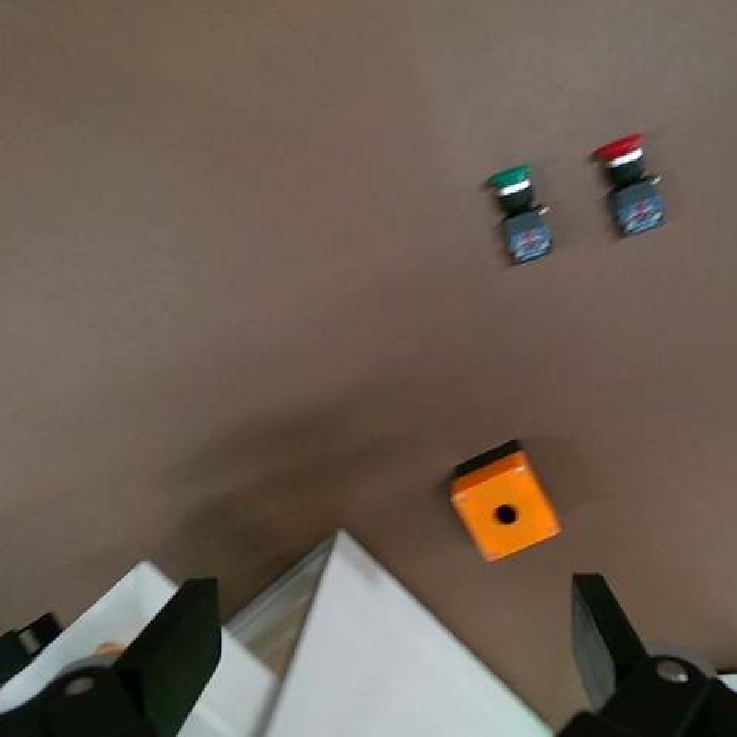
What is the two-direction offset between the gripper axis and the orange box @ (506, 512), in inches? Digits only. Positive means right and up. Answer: 3.2, -4.8
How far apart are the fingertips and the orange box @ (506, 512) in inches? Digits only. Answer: 16.4
